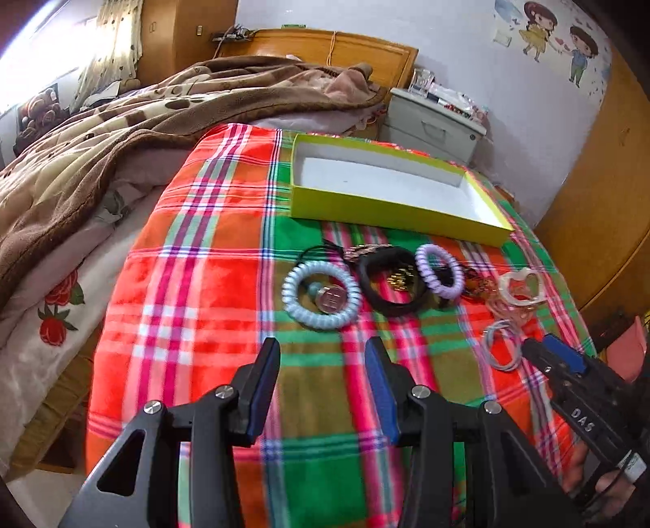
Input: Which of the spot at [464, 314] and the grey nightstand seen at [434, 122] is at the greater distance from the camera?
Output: grey nightstand seen at [434, 122]
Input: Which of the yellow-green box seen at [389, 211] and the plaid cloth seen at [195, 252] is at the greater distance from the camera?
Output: yellow-green box
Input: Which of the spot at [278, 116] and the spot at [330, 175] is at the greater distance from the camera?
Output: spot at [278, 116]
